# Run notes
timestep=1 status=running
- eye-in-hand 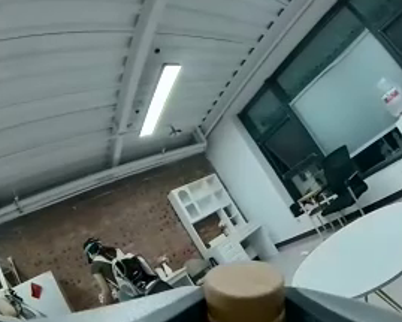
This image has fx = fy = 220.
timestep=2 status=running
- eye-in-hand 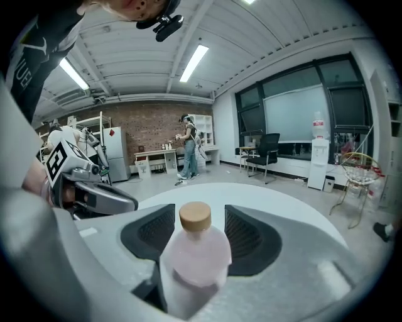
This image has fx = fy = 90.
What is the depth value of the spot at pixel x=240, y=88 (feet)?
Maybe 8 ft.
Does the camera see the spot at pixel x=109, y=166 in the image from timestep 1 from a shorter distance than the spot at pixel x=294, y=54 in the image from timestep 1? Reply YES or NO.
NO
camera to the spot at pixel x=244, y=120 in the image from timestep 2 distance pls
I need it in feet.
Estimated at 9 ft.
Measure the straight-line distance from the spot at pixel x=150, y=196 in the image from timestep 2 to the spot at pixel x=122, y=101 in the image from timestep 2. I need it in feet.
10 ft
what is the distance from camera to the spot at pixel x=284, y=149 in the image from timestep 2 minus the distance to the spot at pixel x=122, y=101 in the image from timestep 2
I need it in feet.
My estimate is -1 ft.
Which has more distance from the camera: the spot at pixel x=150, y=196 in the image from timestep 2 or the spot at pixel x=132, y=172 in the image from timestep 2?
The spot at pixel x=132, y=172 in the image from timestep 2 is further away.
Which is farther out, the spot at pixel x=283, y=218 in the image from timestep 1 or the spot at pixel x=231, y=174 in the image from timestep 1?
My answer is the spot at pixel x=231, y=174 in the image from timestep 1.
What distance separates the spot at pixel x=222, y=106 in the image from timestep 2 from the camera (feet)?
About 10 ft.
